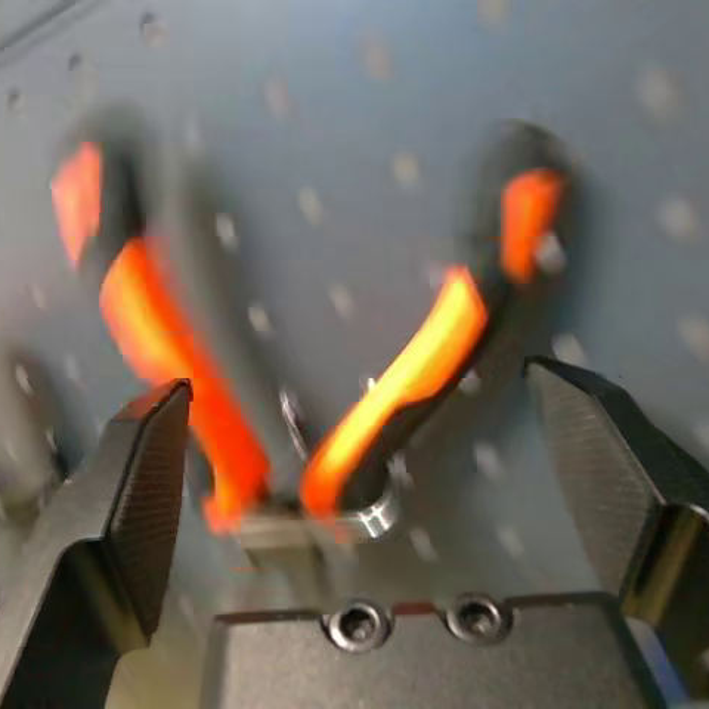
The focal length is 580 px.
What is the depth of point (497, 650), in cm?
6.2
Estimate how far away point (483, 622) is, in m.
0.066
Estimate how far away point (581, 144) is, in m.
0.139
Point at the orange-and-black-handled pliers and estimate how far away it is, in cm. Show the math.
Position in the image: (528, 169)
Edges: (334, 516), (557, 142)
Apparent size = √((557 - 334)² + (516 - 142)²) = 435 px
Real size ≈ 11.3 cm
Depth = focal length × real size / apparent size = 580 × 11.3 / 435 = 15.1 cm
